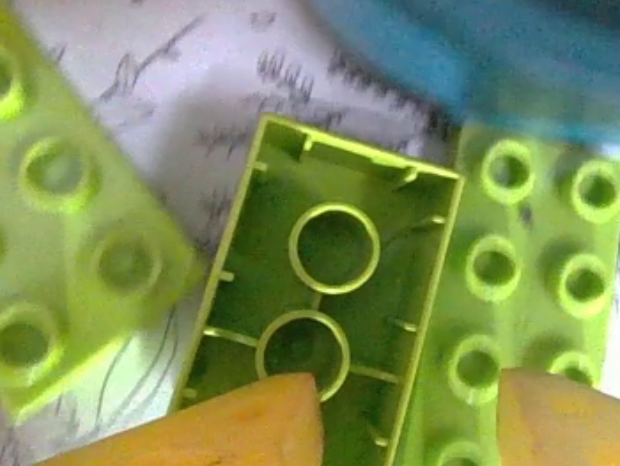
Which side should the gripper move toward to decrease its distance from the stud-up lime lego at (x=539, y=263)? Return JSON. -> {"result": "right"}
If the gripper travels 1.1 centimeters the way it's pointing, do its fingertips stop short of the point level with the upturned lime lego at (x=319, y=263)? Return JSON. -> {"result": true}
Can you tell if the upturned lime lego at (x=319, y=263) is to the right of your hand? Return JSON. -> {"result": false}
